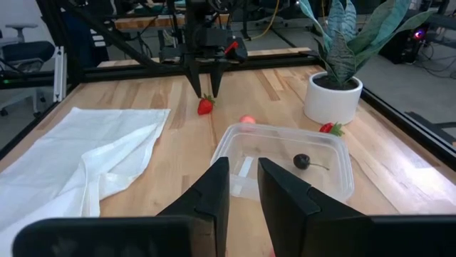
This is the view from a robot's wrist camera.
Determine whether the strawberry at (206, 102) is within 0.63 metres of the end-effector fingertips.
yep
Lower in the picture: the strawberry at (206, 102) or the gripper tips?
In the picture, the gripper tips appear lower than the strawberry at (206, 102).
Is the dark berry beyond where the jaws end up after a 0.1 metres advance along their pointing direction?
yep
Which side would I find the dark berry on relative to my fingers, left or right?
It's right for the dark berry.
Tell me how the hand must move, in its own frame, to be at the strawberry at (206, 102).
Move 0.054 metres to the left, 0.067 metres down and 0.387 metres forward.
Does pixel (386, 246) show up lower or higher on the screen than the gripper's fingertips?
In the shot, pixel (386, 246) appears lower than the gripper's fingertips.
